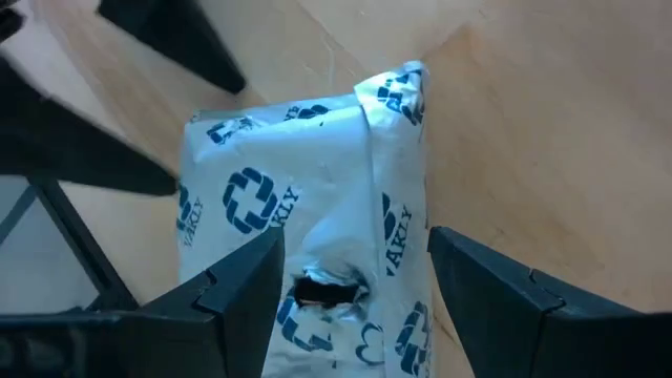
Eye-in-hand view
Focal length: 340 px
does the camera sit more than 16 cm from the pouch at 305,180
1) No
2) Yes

1

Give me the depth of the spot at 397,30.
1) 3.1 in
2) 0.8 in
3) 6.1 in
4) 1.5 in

3

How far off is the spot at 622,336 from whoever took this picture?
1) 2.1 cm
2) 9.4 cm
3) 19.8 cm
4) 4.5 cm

4

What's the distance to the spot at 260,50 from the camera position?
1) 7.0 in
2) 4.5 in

1

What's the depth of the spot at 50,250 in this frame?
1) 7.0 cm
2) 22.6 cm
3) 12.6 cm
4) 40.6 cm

2

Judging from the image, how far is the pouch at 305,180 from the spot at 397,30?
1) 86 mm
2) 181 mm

1

